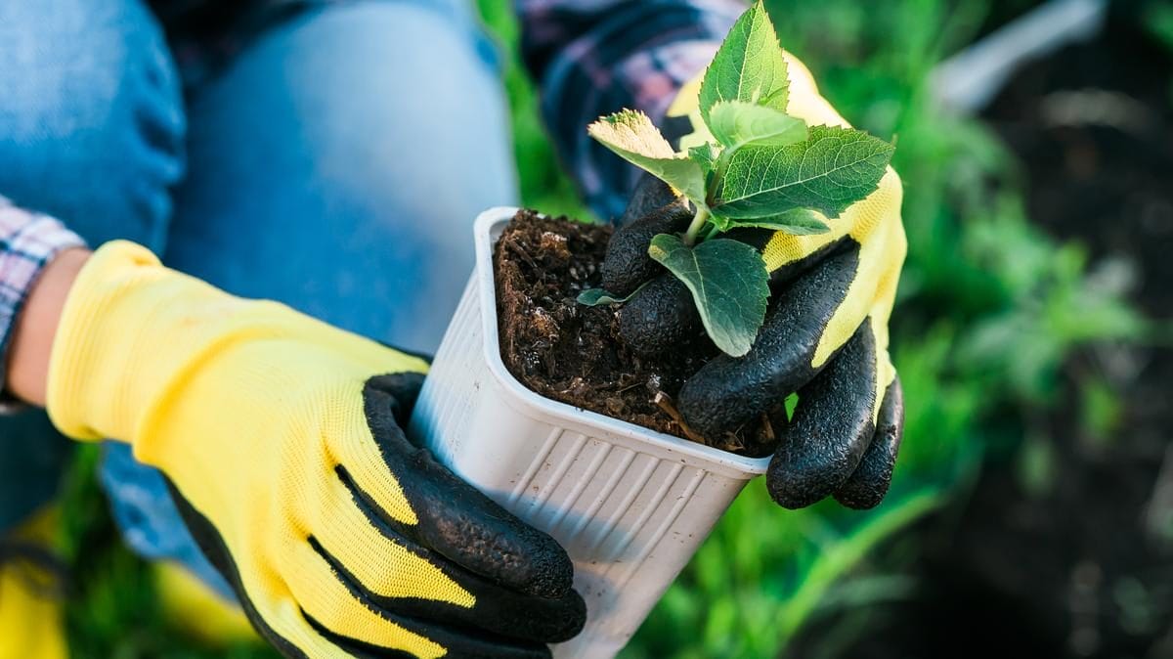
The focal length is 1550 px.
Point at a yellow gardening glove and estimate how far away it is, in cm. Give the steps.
Position in the image: (796, 328)
Opposite edges: (682, 88), (866, 506)
Apparent size = sqrt((866 - 682)^2 + (506 - 88)^2) = 457 px
Actual size ≈ 15.4 cm
Distance from the camera = focal length * actual size / apparent size = 1550 * 15.4 / 457 = 52.2 cm
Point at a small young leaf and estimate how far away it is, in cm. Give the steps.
Position in the image: (803, 175)
Opposite edges: (717, 194), (891, 152)
Apparent size = sqrt((891 - 717)^2 + (194 - 152)^2) = 179 px
Actual size ≈ 5.7 cm
Distance from the camera = focal length * actual size / apparent size = 1550 * 5.7 / 179 = 49.4 cm
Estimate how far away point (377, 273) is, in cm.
73.6
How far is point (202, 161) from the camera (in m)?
0.762
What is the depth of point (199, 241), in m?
0.746
